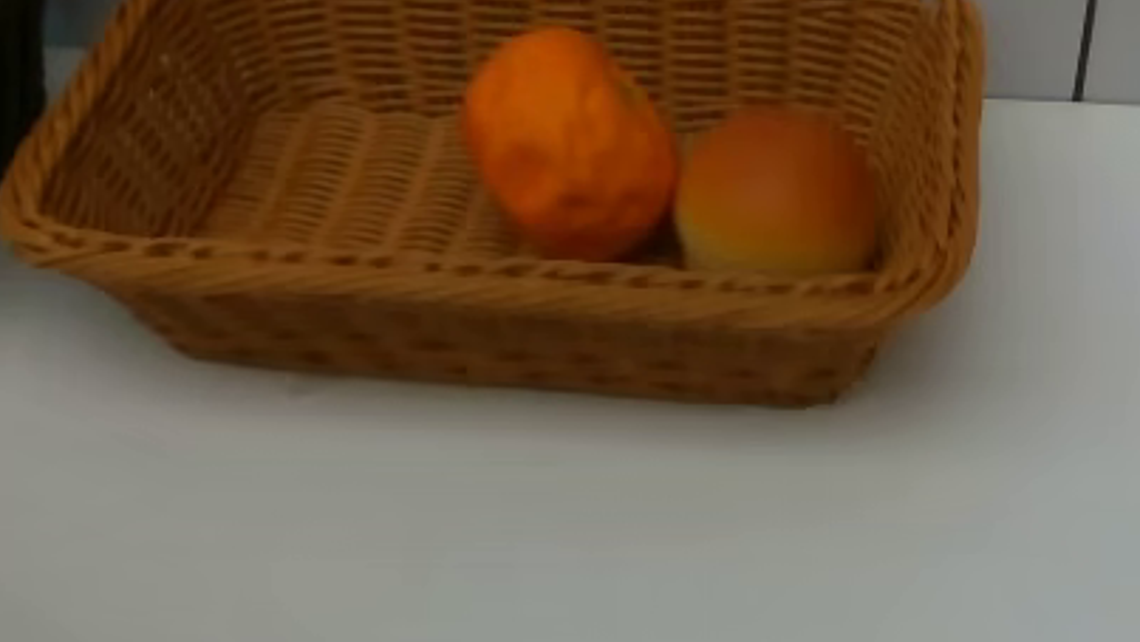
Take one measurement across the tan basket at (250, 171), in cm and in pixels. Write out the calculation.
True span ≈ 27.3 cm
Edge pixels: (27, 143), (976, 190)
Span in the image = √((976 - 27)² + (190 - 143)²) = 950 px
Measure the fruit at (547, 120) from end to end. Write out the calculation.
True span ≈ 7.0 cm
Edge pixels: (492, 56), (646, 236)
Span in the image = √((646 - 492)² + (236 - 56)²) = 237 px
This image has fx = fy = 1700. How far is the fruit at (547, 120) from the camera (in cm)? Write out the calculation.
Distance = focal length · true span / span in the image = 1700 · 7.0 / 237 = 50.2 cm
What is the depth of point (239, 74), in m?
0.589
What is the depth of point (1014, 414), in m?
0.497
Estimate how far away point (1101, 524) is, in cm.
46.6
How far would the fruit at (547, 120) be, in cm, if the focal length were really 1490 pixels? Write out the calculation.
Distance = focal length · true span / span in the image = 1490 · 7.0 / 237 = 44.0 cm
